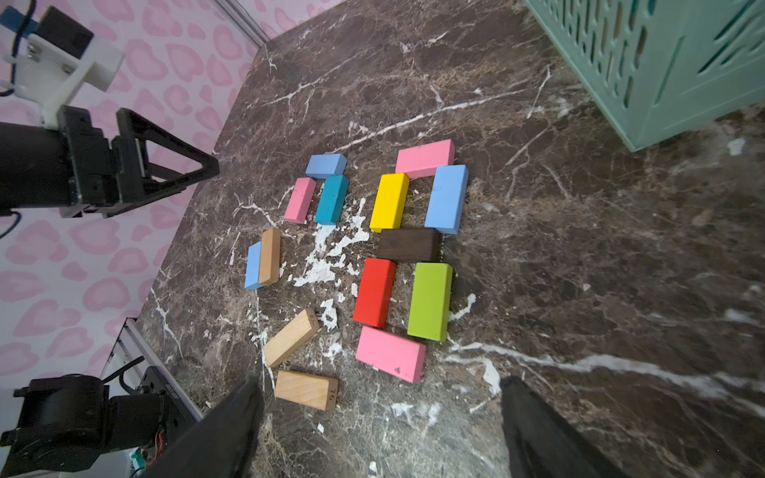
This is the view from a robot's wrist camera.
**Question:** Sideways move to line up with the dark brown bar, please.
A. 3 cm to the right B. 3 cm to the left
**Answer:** A

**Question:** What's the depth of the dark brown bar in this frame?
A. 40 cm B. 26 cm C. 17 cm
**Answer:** B

